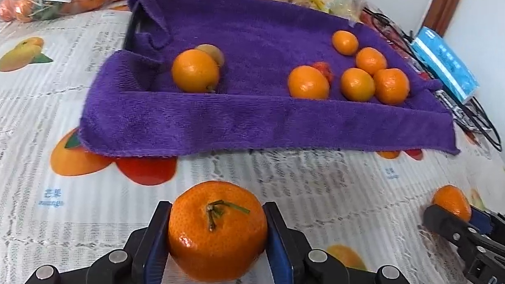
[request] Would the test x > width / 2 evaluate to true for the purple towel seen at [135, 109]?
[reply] No.
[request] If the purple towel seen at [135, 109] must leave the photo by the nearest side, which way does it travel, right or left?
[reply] Left.
